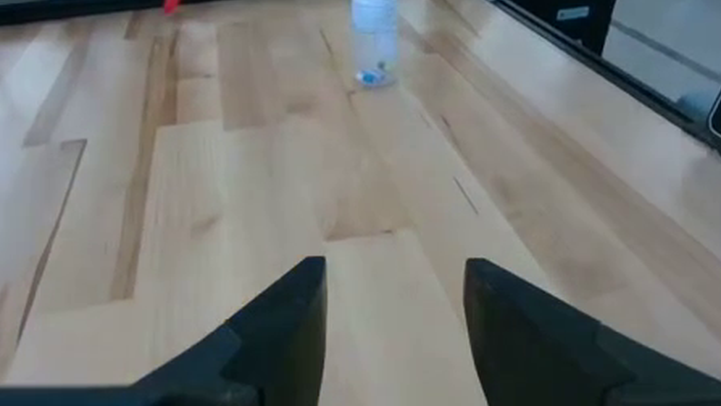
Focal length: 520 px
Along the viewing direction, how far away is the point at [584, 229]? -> 25.5 centimeters
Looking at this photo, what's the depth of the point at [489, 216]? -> 26.5 centimeters
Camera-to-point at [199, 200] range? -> 28.3 centimeters
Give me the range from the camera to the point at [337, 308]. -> 22.2 centimeters
